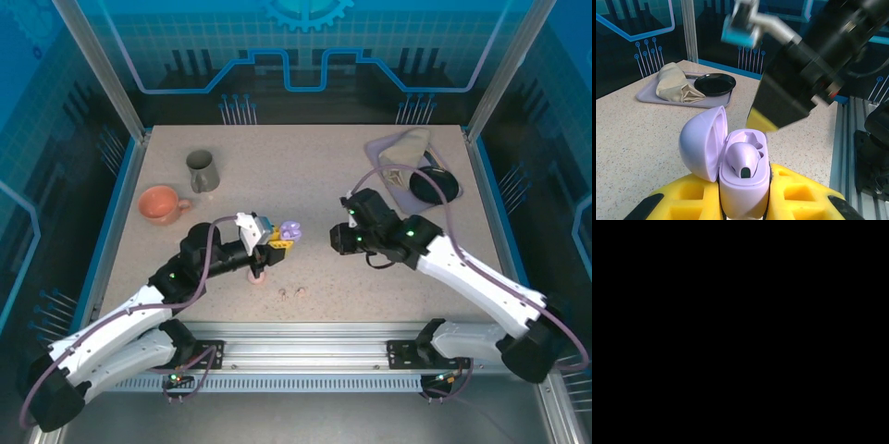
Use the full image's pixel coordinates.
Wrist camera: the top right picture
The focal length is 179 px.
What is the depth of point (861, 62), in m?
0.598
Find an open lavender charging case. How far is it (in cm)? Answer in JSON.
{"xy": [742, 184], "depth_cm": 6.2}
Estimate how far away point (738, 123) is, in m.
0.508
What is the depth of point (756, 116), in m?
0.181
